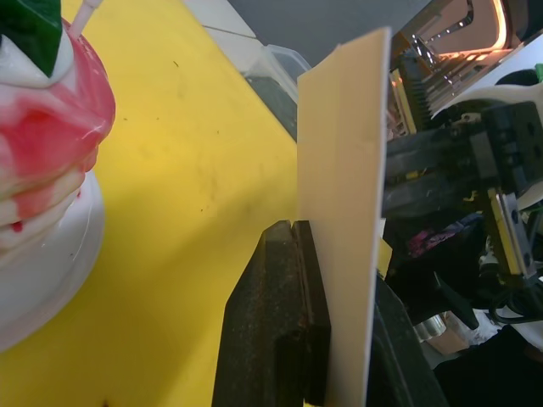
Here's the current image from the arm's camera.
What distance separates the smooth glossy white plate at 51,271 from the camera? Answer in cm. Roughly 11.5 centimetres
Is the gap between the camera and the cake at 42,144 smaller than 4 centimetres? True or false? False
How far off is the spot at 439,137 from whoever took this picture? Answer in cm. Roughly 14.2 centimetres
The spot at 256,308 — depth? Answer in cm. Roughly 6.3 centimetres
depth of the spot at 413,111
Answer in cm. Roughly 16.5 centimetres
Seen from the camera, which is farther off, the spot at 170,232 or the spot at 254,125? The spot at 254,125
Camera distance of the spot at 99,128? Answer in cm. Roughly 9.4 centimetres
